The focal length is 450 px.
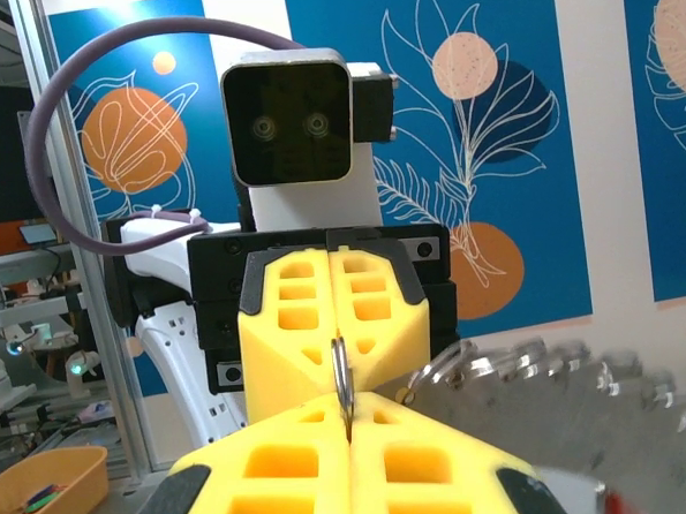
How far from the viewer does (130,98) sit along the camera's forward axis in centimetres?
69.2

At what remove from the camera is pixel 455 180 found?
72.1 cm

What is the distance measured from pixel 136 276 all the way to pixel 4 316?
1.540ft

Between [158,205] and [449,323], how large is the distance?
25.33 inches

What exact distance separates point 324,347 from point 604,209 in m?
0.772

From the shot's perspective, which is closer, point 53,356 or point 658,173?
point 658,173

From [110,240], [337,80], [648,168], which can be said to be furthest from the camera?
[648,168]

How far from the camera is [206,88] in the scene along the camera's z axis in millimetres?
693

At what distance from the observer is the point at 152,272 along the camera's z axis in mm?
425

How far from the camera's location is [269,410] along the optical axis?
109 mm

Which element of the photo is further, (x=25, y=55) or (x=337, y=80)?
(x=25, y=55)

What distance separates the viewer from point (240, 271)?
16.5 centimetres

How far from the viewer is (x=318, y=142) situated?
155 mm

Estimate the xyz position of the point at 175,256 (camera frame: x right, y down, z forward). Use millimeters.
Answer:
(-140, -1, 380)

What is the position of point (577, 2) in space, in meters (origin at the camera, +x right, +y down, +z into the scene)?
(0.363, -0.395, 0.692)

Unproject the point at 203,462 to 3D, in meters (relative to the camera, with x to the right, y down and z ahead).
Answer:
(-0.020, 0.030, 0.065)

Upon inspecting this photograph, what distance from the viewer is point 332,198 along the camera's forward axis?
174 millimetres

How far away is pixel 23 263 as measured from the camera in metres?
0.773

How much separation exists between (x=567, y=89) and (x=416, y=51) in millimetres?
248

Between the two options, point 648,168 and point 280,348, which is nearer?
point 280,348

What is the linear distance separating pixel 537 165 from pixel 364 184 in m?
0.640

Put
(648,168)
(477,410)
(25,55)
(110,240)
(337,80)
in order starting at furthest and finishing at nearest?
(648,168) > (25,55) > (110,240) > (337,80) > (477,410)

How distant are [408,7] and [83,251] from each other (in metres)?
0.621
